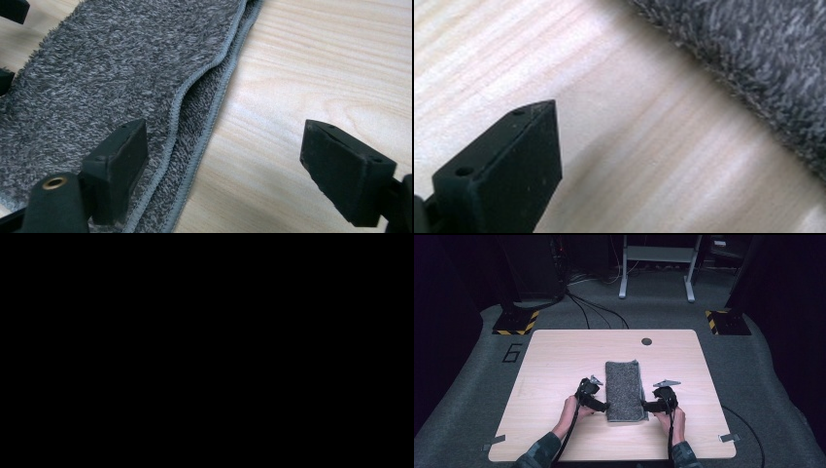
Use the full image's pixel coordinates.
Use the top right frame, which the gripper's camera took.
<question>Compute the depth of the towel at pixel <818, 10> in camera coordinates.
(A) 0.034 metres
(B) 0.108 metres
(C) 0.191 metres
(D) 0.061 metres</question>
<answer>(B) 0.108 metres</answer>
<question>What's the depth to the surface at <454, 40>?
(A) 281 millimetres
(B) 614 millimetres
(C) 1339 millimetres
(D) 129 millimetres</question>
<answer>(D) 129 millimetres</answer>
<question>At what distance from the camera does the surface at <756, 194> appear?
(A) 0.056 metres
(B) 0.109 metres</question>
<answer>(B) 0.109 metres</answer>
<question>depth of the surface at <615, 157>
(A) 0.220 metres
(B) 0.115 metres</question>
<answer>(B) 0.115 metres</answer>
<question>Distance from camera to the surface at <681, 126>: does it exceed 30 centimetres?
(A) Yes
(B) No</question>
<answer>(B) No</answer>
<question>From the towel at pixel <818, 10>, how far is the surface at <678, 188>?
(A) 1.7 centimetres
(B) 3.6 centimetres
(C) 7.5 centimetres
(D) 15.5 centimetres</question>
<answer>(C) 7.5 centimetres</answer>
